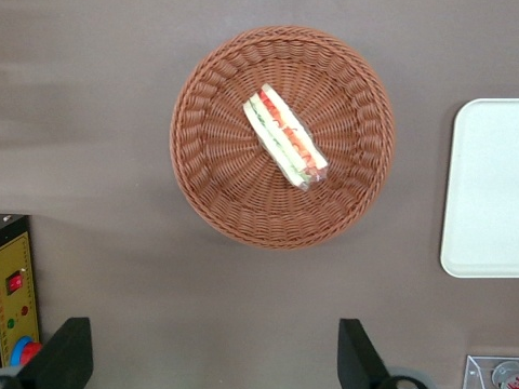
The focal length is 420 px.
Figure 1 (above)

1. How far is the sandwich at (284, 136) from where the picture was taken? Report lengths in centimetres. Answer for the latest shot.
50.6
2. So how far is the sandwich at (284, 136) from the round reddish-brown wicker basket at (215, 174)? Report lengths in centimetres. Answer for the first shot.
13.7
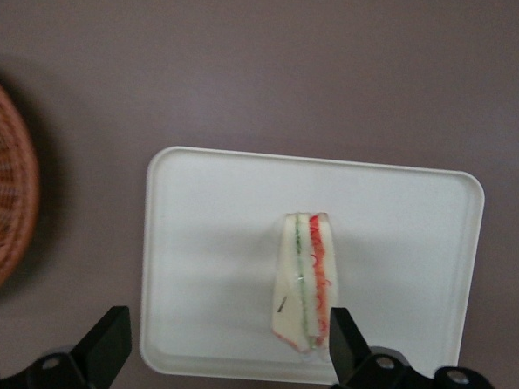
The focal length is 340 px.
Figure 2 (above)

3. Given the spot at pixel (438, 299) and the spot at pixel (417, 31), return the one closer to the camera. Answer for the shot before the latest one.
spot at pixel (417, 31)
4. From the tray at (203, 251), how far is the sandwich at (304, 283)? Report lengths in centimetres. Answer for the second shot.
11.9
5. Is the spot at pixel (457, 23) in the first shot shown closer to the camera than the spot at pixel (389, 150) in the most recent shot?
No.
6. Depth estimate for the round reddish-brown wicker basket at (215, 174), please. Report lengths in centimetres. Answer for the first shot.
59.8
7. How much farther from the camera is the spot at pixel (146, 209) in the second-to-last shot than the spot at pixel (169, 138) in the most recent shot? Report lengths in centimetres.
25.5
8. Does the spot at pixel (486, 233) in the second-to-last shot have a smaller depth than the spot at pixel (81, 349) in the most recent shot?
No.
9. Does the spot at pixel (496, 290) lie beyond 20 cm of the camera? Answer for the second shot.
Yes.
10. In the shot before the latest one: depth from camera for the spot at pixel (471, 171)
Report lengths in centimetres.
60.9
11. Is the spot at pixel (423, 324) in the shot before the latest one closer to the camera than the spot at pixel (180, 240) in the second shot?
No.
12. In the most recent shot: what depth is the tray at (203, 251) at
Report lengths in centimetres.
38.2
